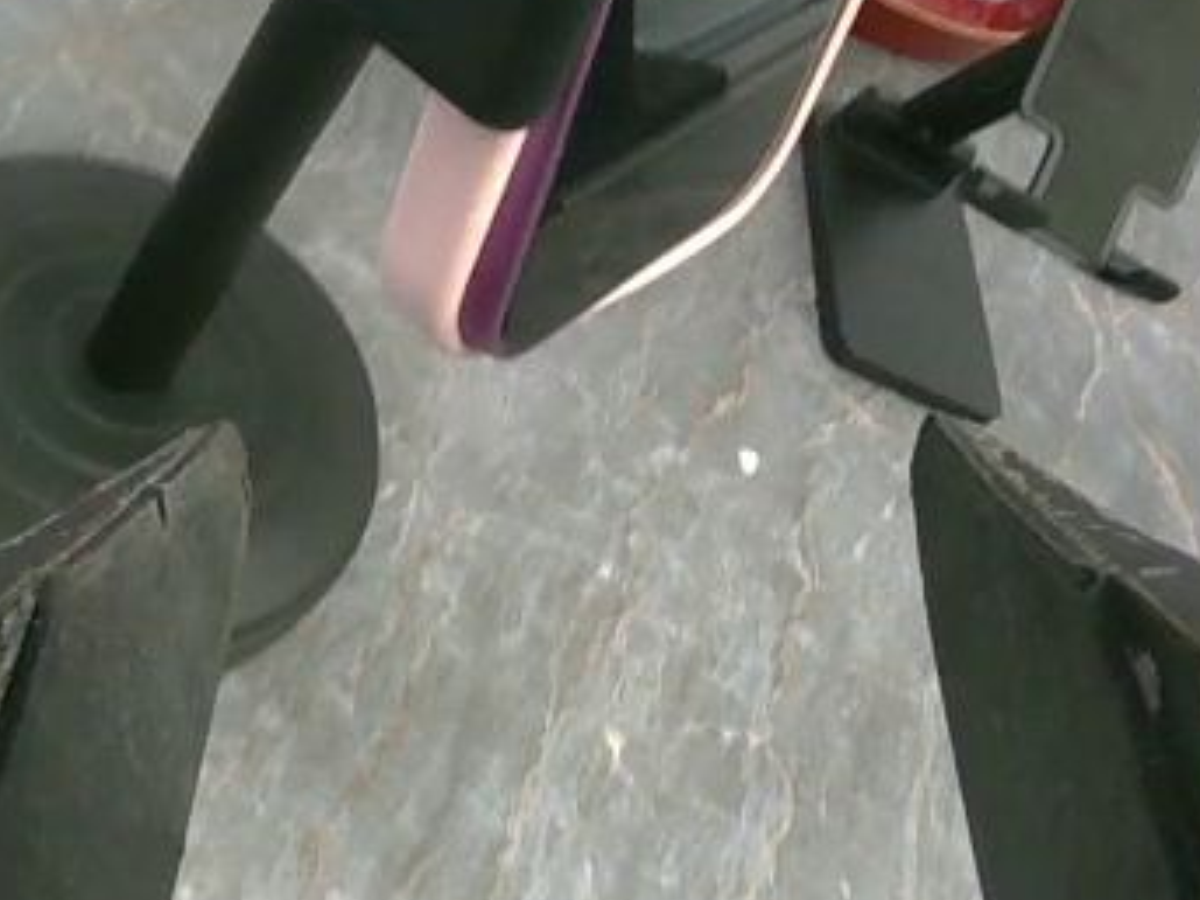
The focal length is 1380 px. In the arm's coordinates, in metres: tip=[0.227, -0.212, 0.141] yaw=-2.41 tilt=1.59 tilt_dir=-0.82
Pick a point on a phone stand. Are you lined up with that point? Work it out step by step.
Phone stand: at (1124, 82)
Spot straight below the gripper: (176, 836)
Gap right in the picture ≈ 0.200 m
Gap up in the picture ≈ 0.221 m
Picture right, in the arm's axes = (cos(yaw), sin(yaw)) = (cos(-2.41), sin(-2.41)) = (-0.744, -0.668)
Picture up, in the arm's axes = (-sin(yaw), cos(yaw)) = (0.668, -0.744)
Move = gap right · picture right + gap up · picture up = 0.200 · (-0.744, -0.668) + 0.221 · (0.668, -0.744) = (-0.001, -0.298) m
New position = tip + move = (0.227, -0.212) + (-0.001, -0.298) = (0.226, -0.510) m
Distance to move = √((-0.001)² + (-0.298)²) = 0.298 m
Lined up (within 0.02 m)? 0.298 ≥ 0.02, so no
